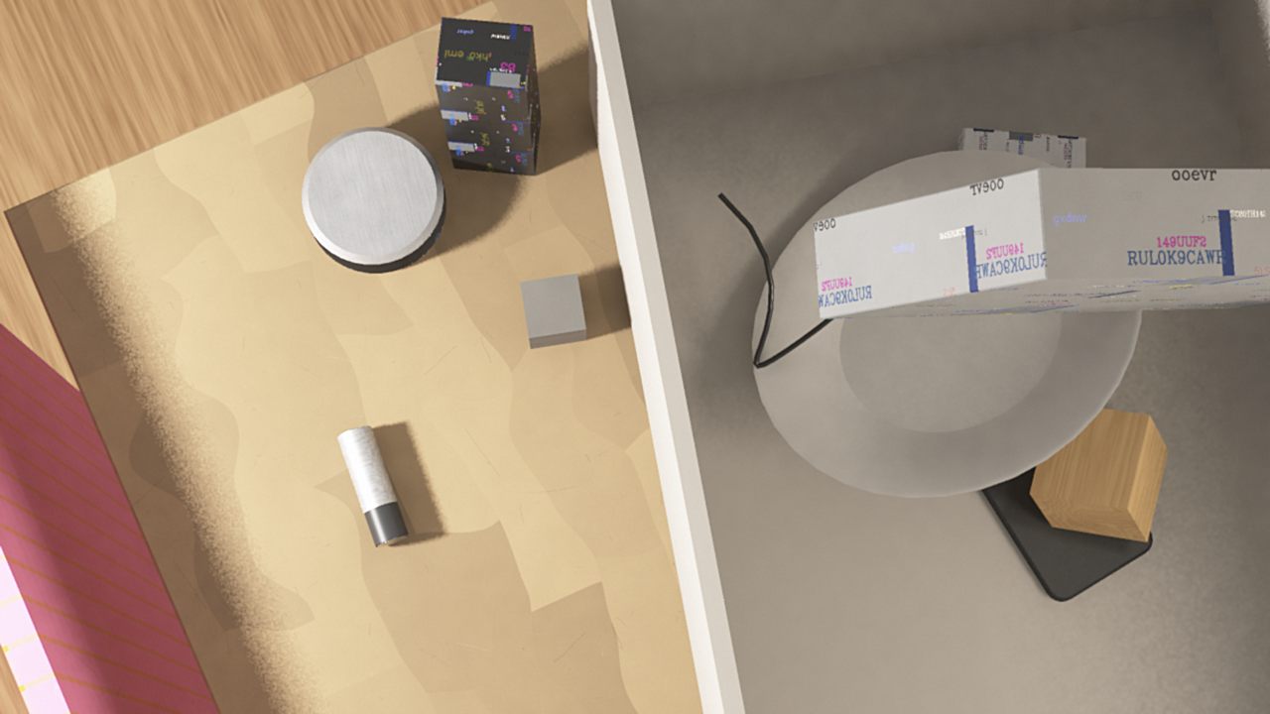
**What's the distance to the can at (374, 199) from the camera position?**
The depth is 155 cm.

**How far do you reckon the can at (374, 199) is from the battery at (373, 486)?**
17 cm or so.

**What's the distance from my viewpoint to the spot at pixel (100, 35)?**
That's 231 cm.

**Distance, the spot at pixel (1228, 426) to the box at (1054, 246)?**
Just about 41 cm.

**Estimate how far from the lens the box at (1054, 246) is.**
The depth is 119 cm.

